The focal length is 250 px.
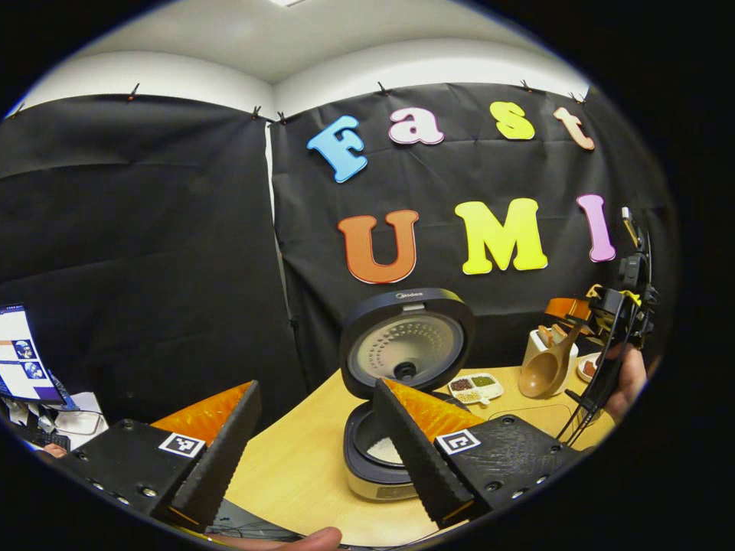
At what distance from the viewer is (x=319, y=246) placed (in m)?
0.968

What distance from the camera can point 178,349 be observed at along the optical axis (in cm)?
58.9

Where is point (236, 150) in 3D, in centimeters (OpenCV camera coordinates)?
(-52.3, -61.3, 80.1)

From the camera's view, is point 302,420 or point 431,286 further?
point 431,286

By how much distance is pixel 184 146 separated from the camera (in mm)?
594

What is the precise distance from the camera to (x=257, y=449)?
351 millimetres

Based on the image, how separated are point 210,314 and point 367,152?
923 millimetres

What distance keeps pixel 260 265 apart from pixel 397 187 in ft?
2.101

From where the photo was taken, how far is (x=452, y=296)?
32.3 centimetres

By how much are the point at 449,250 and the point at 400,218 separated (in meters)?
0.220

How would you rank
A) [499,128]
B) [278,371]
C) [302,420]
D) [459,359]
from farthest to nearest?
[278,371] > [499,128] > [302,420] > [459,359]

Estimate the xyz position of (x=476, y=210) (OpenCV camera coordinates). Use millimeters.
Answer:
(395, -253, 782)

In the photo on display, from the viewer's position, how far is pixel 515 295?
2.436 ft

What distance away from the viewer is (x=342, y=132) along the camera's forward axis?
0.901 meters

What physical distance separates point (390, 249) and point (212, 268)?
2.122ft

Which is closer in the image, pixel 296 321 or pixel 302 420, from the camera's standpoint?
pixel 302 420

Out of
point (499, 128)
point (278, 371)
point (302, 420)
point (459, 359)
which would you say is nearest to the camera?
point (459, 359)

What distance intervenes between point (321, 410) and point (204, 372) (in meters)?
0.475

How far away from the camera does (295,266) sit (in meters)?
0.993

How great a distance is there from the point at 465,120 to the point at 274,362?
4.603ft

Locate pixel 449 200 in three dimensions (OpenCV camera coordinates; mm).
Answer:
(303, -301, 812)

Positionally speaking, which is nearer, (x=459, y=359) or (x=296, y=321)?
(x=459, y=359)

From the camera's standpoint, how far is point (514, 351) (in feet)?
2.433
